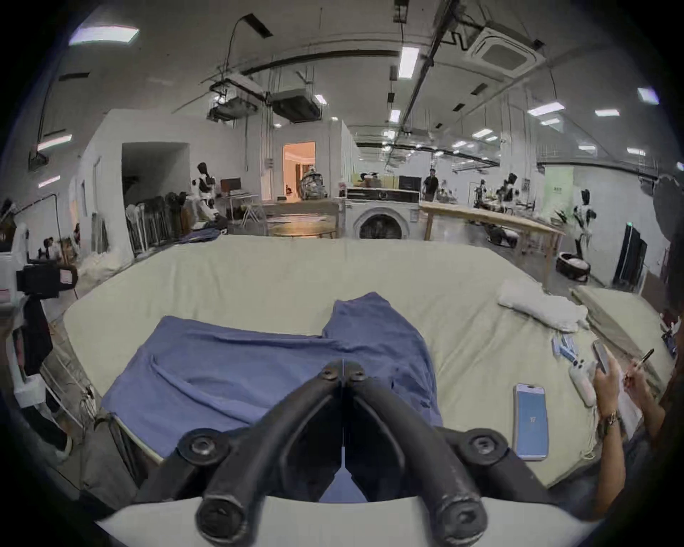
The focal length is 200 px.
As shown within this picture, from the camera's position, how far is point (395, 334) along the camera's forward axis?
401 millimetres

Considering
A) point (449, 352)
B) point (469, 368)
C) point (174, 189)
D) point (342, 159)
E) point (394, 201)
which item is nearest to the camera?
point (469, 368)

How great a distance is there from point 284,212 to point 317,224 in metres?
0.455

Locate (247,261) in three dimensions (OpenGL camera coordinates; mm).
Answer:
(-399, 53, -797)

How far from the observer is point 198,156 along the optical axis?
379.1 cm

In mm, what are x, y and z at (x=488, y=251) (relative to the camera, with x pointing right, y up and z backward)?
(853, 131, -982)

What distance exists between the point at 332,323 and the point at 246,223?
5.207 meters

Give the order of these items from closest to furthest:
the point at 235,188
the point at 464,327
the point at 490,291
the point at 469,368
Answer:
the point at 469,368
the point at 464,327
the point at 490,291
the point at 235,188

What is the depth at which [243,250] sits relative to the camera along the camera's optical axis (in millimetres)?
932

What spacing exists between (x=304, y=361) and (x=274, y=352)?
0.067m

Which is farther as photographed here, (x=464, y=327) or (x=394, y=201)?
(x=394, y=201)

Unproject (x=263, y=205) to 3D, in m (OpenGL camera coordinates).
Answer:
(-0.727, 0.633, -1.729)

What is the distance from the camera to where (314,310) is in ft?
1.649

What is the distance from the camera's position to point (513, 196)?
289.2cm

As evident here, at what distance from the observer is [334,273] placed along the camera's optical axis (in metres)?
0.697

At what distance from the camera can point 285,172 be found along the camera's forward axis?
620.4cm

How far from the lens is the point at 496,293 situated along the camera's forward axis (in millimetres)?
543

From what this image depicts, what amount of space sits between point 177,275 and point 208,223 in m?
3.455

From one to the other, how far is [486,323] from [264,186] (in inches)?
267.47

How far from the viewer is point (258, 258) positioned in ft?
2.709

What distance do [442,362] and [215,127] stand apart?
22.405ft

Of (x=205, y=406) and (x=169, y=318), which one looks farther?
(x=169, y=318)

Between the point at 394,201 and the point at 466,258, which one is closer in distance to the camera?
the point at 466,258
